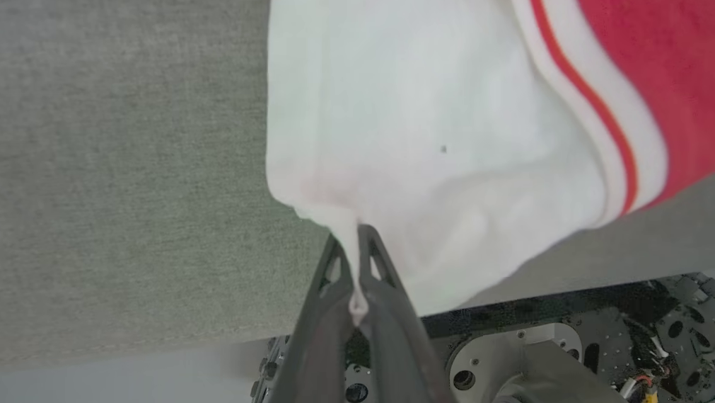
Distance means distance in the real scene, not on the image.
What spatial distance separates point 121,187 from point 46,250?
3.9 centimetres

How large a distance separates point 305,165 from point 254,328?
86mm

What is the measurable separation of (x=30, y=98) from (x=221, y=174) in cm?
6.3

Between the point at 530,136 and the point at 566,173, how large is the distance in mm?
22

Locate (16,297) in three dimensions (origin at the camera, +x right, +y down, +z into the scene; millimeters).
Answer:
(-132, 37, 130)

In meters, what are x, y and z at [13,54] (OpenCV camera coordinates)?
(-0.106, -0.045, 0.099)

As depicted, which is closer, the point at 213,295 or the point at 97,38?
the point at 97,38

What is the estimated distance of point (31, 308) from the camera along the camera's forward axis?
133mm

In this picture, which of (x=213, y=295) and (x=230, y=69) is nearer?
(x=230, y=69)

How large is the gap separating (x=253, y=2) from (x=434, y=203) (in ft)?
0.30

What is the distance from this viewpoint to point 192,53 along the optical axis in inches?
4.29

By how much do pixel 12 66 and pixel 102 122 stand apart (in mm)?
30

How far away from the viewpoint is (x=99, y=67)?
4.16 inches

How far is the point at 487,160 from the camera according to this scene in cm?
13.2

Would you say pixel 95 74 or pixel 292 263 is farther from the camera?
pixel 292 263

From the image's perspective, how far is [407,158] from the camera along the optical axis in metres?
0.13

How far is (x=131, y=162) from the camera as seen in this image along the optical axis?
0.395 feet

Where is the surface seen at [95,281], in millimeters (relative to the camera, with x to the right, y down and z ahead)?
(-103, 32, 136)

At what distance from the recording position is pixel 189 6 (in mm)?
103

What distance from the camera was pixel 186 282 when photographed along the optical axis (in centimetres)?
14.7

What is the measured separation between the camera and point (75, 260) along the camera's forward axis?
0.13m
